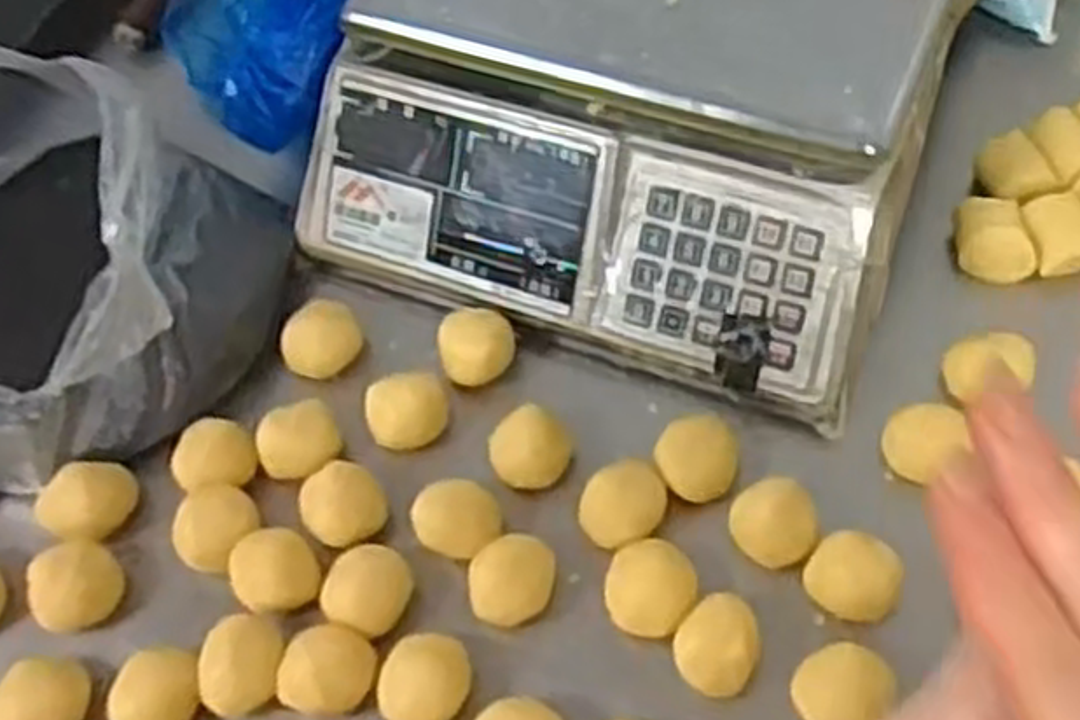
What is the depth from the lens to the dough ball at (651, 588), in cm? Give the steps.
Edges: (652, 538), (652, 639)
Real size parallel to the image plane ≈ 4.9 cm
Size in the image = 639 - 538 = 101 px
Focal length ≈ 1250 px
Distance = focal length * real size / size in the image = 1250 * 4.9 / 101 = 60.6 cm
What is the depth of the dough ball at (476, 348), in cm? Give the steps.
Edges: (474, 307), (474, 389)
Real size parallel to the image plane ≈ 4.6 cm
Size in the image = 389 - 307 = 82 px
Distance = focal length * real size / size in the image = 1250 * 4.6 / 82 = 70.1 cm
